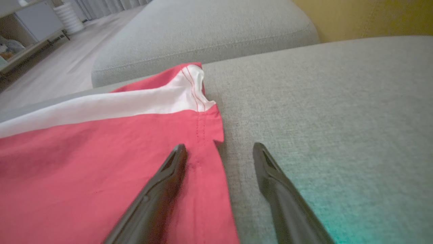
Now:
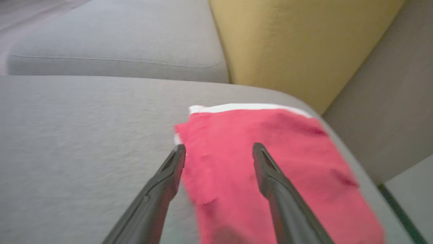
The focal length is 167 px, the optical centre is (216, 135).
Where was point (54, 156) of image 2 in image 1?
hidden
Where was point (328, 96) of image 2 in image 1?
out of view
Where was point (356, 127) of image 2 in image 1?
out of view
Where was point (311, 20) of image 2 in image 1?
out of view
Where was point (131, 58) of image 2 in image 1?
[207, 44]
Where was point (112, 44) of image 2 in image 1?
[184, 35]
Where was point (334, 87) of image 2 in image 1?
out of view
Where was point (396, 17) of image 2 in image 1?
out of view
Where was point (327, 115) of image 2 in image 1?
out of view
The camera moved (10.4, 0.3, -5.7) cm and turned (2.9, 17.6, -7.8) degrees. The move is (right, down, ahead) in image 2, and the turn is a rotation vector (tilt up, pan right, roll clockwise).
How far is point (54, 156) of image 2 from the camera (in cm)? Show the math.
Same point in image 1: hidden, so can't triangulate
Estimated depth ≈ 15.2 cm
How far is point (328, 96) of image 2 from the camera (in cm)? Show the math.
Same point in image 1: out of view, so can't triangulate
Estimated depth ≈ 46.1 cm
